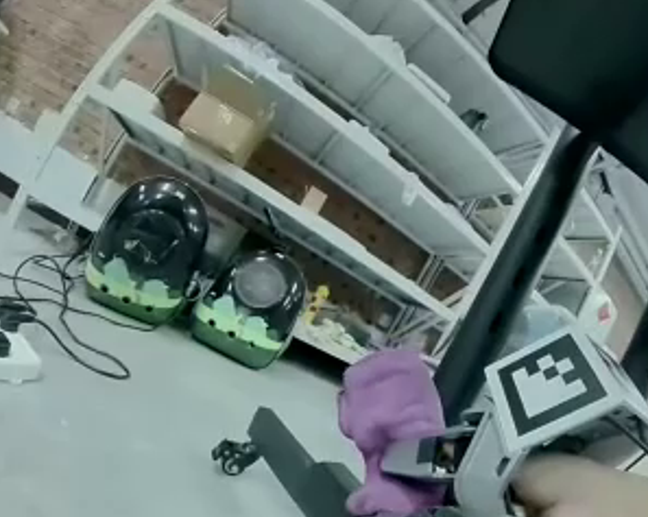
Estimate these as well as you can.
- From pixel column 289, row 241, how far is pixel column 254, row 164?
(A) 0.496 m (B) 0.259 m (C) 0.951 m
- (A) 0.496 m
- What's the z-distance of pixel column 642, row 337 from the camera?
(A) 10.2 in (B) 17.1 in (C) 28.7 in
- (A) 10.2 in
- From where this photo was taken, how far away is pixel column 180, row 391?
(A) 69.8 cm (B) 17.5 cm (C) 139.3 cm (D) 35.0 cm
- (A) 69.8 cm
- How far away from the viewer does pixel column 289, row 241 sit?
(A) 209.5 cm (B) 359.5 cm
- (A) 209.5 cm
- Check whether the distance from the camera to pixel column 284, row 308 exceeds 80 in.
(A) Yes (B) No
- (B) No
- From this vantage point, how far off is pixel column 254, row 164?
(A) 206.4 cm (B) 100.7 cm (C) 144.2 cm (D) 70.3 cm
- (A) 206.4 cm
